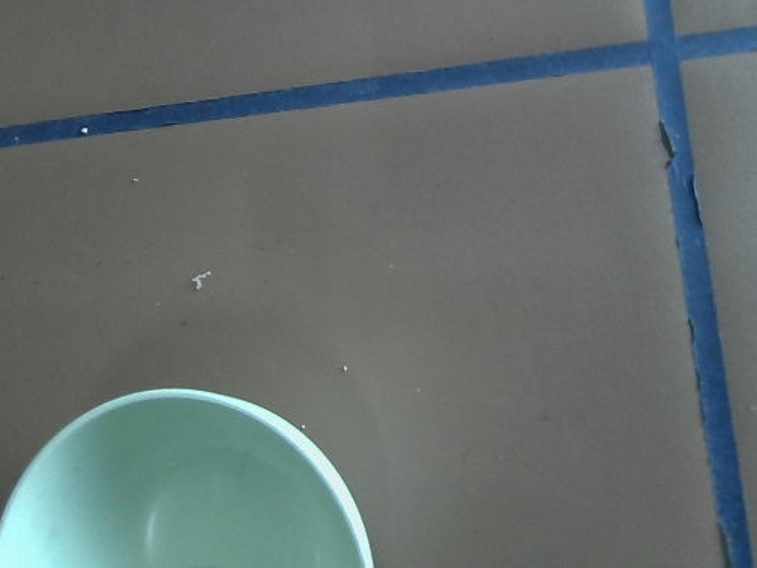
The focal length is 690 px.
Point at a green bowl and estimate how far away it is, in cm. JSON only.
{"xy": [167, 478], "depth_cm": 27.8}
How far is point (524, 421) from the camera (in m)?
0.27
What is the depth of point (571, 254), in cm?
27.3
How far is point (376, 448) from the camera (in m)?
0.28
